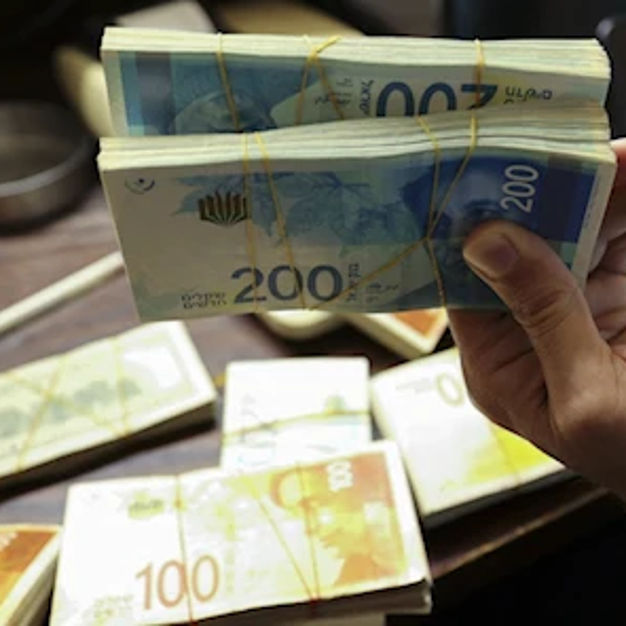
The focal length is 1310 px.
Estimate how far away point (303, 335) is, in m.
0.573
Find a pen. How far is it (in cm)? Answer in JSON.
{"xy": [15, 316], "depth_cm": 58.3}
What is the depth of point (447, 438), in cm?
52.1
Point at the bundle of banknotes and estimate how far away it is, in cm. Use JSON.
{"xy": [343, 166], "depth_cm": 43.2}
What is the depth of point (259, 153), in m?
0.429
